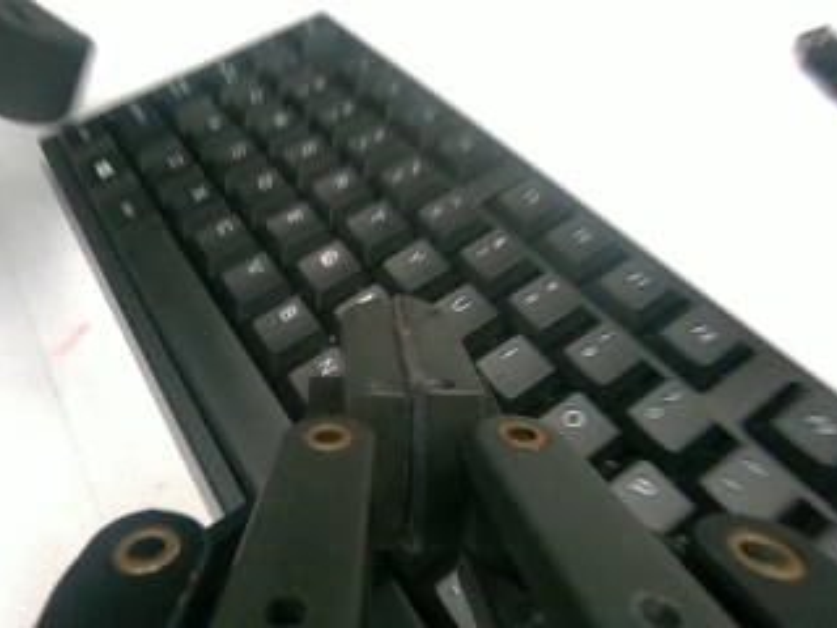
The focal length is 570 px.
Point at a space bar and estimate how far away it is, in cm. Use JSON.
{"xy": [236, 404], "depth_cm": 13.7}
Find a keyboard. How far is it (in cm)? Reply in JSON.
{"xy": [283, 189], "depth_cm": 17.4}
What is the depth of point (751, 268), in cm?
16.9
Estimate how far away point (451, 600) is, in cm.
9.8
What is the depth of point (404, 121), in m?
0.187
